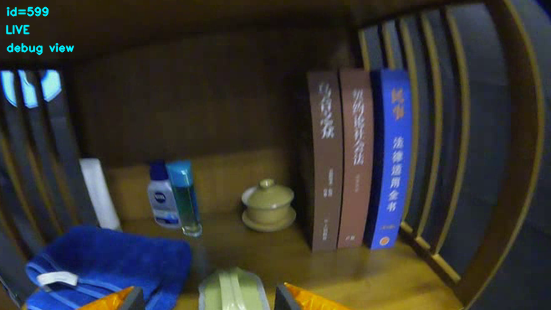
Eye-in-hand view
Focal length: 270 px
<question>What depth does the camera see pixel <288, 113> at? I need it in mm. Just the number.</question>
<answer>470</answer>
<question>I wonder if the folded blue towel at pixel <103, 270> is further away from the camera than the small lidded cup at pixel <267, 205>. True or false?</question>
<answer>false</answer>
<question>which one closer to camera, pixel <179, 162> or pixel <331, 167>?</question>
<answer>pixel <331, 167></answer>
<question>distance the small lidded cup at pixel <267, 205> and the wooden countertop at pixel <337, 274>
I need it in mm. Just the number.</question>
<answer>155</answer>
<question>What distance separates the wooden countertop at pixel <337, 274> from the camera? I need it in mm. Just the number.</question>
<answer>311</answer>
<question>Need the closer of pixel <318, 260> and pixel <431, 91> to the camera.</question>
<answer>pixel <431, 91></answer>
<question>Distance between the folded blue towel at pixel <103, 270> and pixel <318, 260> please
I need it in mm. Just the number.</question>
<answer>271</answer>
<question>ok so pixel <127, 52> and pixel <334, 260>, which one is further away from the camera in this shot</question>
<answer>pixel <127, 52></answer>
